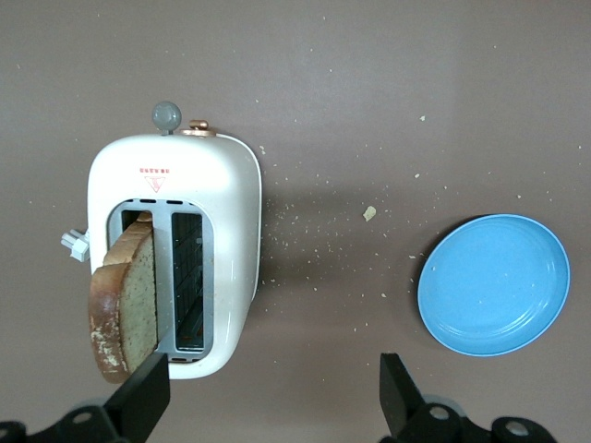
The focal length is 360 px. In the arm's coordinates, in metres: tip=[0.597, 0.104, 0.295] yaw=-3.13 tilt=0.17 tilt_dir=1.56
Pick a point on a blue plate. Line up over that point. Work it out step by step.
Blue plate: pixel (493, 285)
Spot straight below the gripper: (291, 213)
Error right in the image ≈ 0.270 m
Error up in the image ≈ -0.103 m
Image right, in the arm's axes = (cos(yaw), sin(yaw)) = (cos(-3.13), sin(-3.13)) = (-1.000, -0.012)
Image up, in the arm's axes = (-sin(yaw), cos(yaw)) = (0.012, -1.000)
Move = error right × image right + error up × image up = 0.270 × (-1.000, -0.012) + (-0.103) × (0.012, -1.000) = (-0.271, 0.100) m
New position = tip + move = (0.597, 0.104) + (-0.271, 0.100) = (0.326, 0.204) m
Length of the move = √((-0.271)² + 0.100²) = 0.289 m
Lined up before moving (within 0.02 m)? 0.289 ≥ 0.02, so no
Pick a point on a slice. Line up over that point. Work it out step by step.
Slice: pixel (122, 302)
Spot straight below the gripper: (291, 213)
Error right in the image ≈ -0.109 m
Error up in the image ≈ -0.008 m
Image right, in the arm's axes = (cos(yaw), sin(yaw)) = (cos(-3.13), sin(-3.13)) = (-1.000, -0.012)
Image up, in the arm's axes = (-sin(yaw), cos(yaw)) = (0.012, -1.000)
Move = error right × image right + error up × image up = -0.109 × (-1.000, -0.012) + (-0.008) × (0.012, -1.000) = (0.109, 0.009) m
New position = tip + move = (0.597, 0.104) + (0.109, 0.009) = (0.706, 0.113) m
Length of the move = √(0.109² + 0.009²) = 0.109 m
Lined up before moving (within 0.02 m)? 0.109 ≥ 0.02, so no
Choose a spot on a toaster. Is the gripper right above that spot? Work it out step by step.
Toaster: pixel (194, 177)
Spot straight below the gripper: (291, 213)
Error right in the image ≈ -0.072 m
Error up in the image ≈ 0.068 m
Image right, in the arm's axes = (cos(yaw), sin(yaw)) = (cos(-3.13), sin(-3.13)) = (-1.000, -0.012)
Image up, in the arm's axes = (-sin(yaw), cos(yaw)) = (0.012, -1.000)
Move = error right × image right + error up × image up = -0.072 × (-1.000, -0.012) + 0.068 × (0.012, -1.000) = (0.073, -0.067) m
New position = tip + move = (0.597, 0.104) + (0.073, -0.067) = (0.670, 0.037) m
Length of the move = √(0.073² + (-0.067)²) = 0.099 m
Lined up (within 0.02 m)? 0.099 ≥ 0.02, so no
